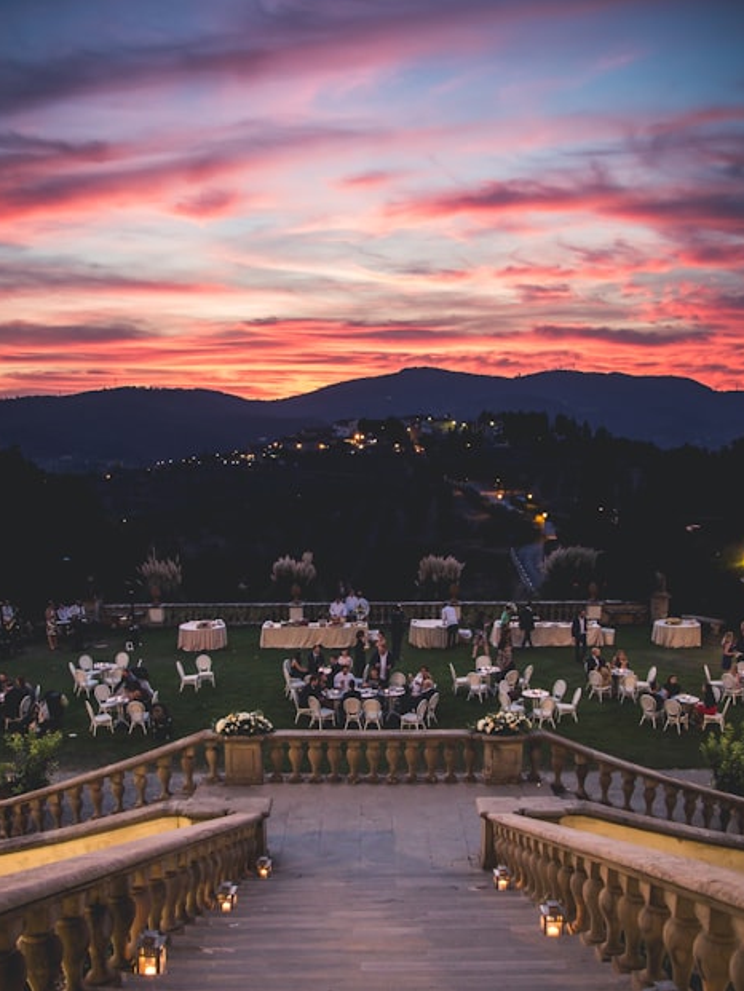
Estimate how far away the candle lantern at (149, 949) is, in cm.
462.5
